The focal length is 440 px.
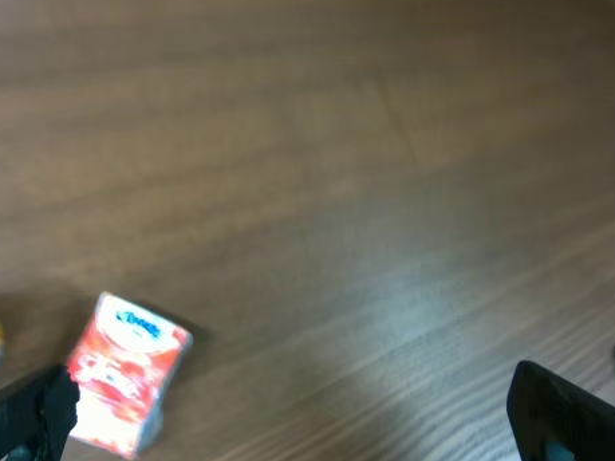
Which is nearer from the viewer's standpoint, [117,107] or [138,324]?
[138,324]

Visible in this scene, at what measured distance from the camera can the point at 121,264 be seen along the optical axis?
0.906ft

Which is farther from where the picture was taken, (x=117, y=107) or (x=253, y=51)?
(x=253, y=51)

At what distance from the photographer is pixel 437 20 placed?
1.580ft

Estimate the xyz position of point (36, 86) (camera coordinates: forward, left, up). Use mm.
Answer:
(304, 195, 104)

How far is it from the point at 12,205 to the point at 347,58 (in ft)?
1.006

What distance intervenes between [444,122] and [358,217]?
5.90 inches

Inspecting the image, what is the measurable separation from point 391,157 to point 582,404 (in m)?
0.325

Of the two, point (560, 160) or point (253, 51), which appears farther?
point (560, 160)

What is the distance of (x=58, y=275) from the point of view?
10.29 inches

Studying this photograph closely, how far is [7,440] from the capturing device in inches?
2.85

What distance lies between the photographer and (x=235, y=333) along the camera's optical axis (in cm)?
28.3

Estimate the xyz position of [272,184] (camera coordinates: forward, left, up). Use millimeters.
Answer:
(335, 27, 36)

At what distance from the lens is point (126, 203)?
29.3 centimetres

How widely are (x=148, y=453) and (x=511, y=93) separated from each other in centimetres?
47.5

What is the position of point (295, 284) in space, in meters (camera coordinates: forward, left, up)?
(0.310, 0.009, -0.039)

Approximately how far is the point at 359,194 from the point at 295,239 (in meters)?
0.071

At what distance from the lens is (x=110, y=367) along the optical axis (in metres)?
0.222

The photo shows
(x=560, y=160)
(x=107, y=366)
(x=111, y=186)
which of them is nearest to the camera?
(x=107, y=366)

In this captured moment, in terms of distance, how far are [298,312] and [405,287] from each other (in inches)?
3.55

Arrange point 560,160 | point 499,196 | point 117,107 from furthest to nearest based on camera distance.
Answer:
point 560,160, point 499,196, point 117,107

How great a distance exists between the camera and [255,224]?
317 mm

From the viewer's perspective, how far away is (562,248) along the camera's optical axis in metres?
0.408
